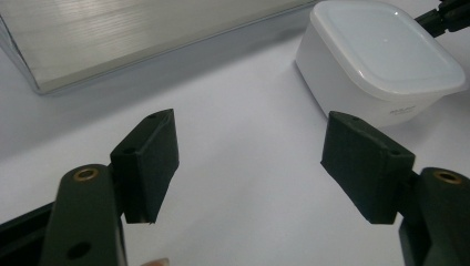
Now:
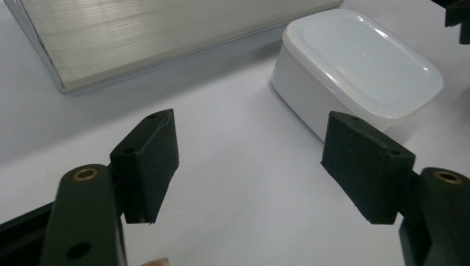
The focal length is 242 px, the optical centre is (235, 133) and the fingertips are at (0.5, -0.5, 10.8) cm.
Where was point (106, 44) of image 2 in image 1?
[85, 42]
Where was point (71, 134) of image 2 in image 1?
[49, 137]
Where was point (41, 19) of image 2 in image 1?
[14, 17]
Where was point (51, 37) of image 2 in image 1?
[25, 35]
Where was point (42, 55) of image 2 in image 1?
[14, 57]
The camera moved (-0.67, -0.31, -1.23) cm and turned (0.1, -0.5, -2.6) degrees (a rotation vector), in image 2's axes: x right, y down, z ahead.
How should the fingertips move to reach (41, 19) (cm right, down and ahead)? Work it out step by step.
Match in image 1: (14, 17)
Lens distortion: small
Without the rotation = (14, 17) rotated by (-0.1, 0.5, 2.6) degrees = (23, 9)
Shift in x = 23 - 41 = -18 px
Pixels from centre = 23 - 235 = -212 px
Depth = (focal length * move right - pixels from centre * move ahead) / shift = (242 * (-0.67) - (-212) * (-1.23)) / (-18) = (-162.14 - 260.76) / (-18) = -422.9 / (-18) = 23.5 cm
Right of the camera: about -19.0 cm
Down from the camera: about -11.2 cm
Offset = (right, down, depth) - fingertips = (-19.0, -11.2, 23.5) - (0.5, -0.5, 10.8) = (-19.5, -10.7, 12.7) cm
If I closed now, would that point be between the fingertips? no
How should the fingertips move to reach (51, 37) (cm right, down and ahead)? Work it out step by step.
Match in image 1: (25, 35)
Lens distortion: small
Without the rotation = (25, 35) rotated by (-0.1, 0.5, 2.6) degrees = (33, 27)
Shift in x = 33 - 51 = -18 px
Pixels from centre = 33 - 235 = -202 px
Depth = (focal length * move right - pixels from centre * move ahead) / shift = (242 * (-0.67) - (-202) * (-1.23)) / (-18) = (-162.14 - 248.46) / (-18) = -410.6 / (-18) = 22.8 cm
Right of the camera: about -17.5 cm
Down from the camera: about -9.2 cm
Offset = (right, down, depth) - fingertips = (-17.5, -9.2, 22.8) - (0.5, -0.5, 10.8) = (-18.0, -8.7, 12.0) cm
If I closed now, would that point be between the fingertips? no
